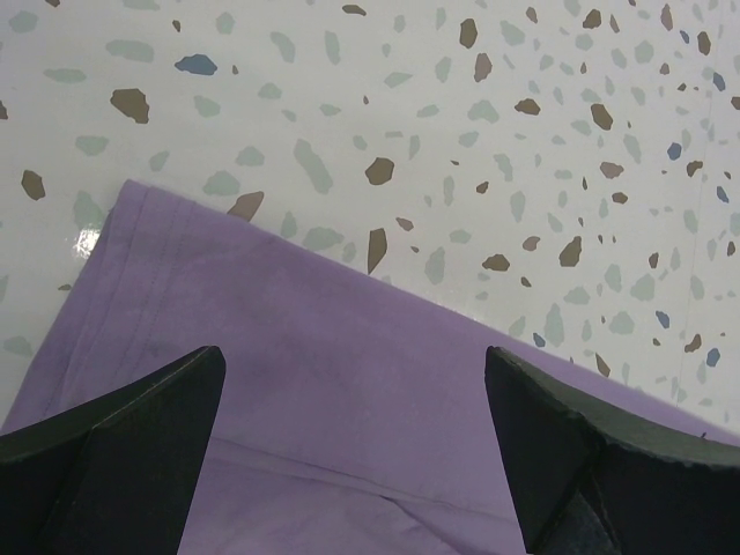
The approach depth from the fingertips to the cloth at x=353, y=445 is about 1.5 cm.
